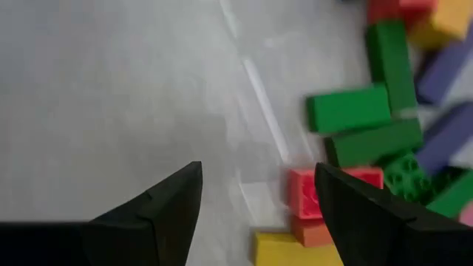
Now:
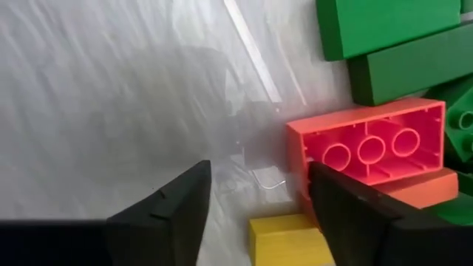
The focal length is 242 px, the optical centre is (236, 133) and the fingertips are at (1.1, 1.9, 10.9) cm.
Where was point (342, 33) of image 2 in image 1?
[318, 118]
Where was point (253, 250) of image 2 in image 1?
[255, 254]
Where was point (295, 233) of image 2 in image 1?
[287, 244]
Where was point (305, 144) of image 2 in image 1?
[303, 182]
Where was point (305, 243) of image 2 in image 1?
[293, 253]
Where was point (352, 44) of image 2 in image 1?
[326, 124]
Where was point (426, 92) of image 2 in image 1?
[371, 161]
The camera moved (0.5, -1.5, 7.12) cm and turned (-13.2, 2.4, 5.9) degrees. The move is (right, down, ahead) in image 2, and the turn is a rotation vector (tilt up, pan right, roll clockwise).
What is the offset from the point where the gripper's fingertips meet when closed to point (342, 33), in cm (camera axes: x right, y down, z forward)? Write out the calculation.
Same point in image 1: (318, 118)
Lens distortion: small
Corrected for the turn = (318, 118) rotated by (13.2, -2.4, -5.9) degrees = (305, 53)
Parallax in x = 305 − 342 = -37 px
Pixels from centre = 305 − 236 = 69 px
Depth = (focal length × move right − pixels from centre × move ahead) / parallax = (242 × 0.5 − 69 × 7.12) / (-37) = (121 − 491.28) / (-37) = -370.28 / (-37) = 10.0 cm
Right of the camera = (x − centre x) × depth / focal length = (342 − 236) × 10.0 / 242 = 4.4 cm
Down from the camera = (y − centre y) × depth / focal length = (33 − 133) × 10.0 / 242 = -4.1 cm
From the fingertips = (right, down, depth) − fingertips = (4.4, -4.1, 10.0) − (1.1, 1.9, 10.9) = (3.3, -6.0, -0.9) cm
If I closed now, would that point be between the fingertips? no
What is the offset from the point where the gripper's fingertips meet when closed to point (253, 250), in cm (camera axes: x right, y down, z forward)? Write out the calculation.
Same point in image 1: (255, 254)
Lens distortion: small
Corrected for the turn = (255, 254) rotated by (13.2, -2.4, -5.9) degrees = (252, 189)
Parallax in y = 189 − 250 = -61 px
Pixels from centre = 189 − 133 = 56 px
Depth = (focal length × move down − pixels from centre × move ahead) / parallax = (242 × (-1.5) − 56 × 7.12) / (-61) = (-363 − 398.72) / (-61) = -761.72 / (-61) = 12.5 cm
Right of the camera = (x − centre x) × depth / focal length = (253 − 236) × 12.5 / 242 = 0.9 cm
Down from the camera = (y − centre y) × depth / focal length = (250 − 133) × 12.5 / 242 = 6.0 cm
From the fingertips = (right, down, depth) − fingertips = (0.9, 6.0, 12.5) − (1.1, 1.9, 10.9) = (-0.2, 4.1, 1.6) cm
If I closed now, would that point be between the fingertips? no
